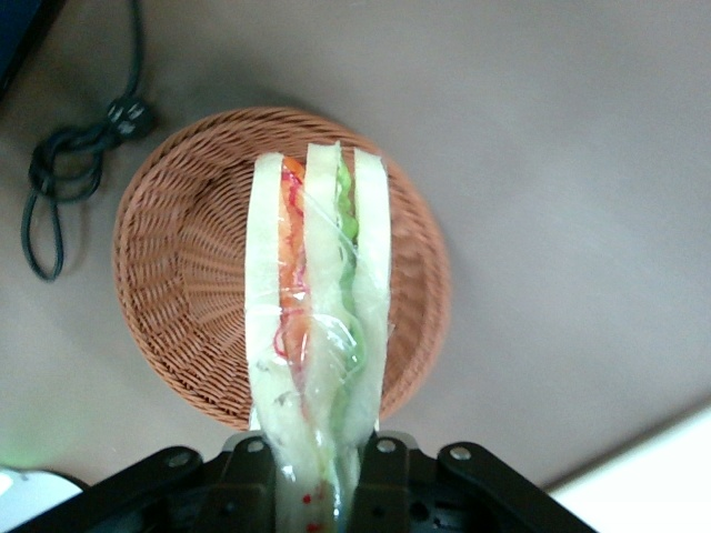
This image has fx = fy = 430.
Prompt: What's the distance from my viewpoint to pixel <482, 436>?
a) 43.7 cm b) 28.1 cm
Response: a

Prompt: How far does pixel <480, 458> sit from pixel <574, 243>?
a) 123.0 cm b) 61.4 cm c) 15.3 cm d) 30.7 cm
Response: d

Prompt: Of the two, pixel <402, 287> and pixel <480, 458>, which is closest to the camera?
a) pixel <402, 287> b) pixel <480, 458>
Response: b

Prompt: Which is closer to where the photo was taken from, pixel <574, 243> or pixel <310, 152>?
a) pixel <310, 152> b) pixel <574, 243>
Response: a

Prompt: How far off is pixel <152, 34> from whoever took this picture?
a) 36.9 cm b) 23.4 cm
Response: a

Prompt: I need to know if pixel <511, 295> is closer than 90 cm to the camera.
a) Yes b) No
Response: a

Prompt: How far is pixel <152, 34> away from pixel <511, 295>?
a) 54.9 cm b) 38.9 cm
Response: b

